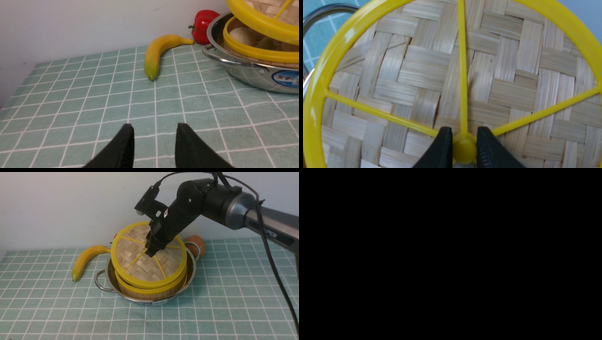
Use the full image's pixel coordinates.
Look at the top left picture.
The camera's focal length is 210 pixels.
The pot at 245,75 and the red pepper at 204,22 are 18.6 cm apart.
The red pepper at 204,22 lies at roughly 47.5 cm from the camera.
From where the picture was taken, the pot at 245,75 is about 34.2 cm away.
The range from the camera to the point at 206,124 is 31.6 cm.
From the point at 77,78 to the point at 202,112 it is 28.8 cm.
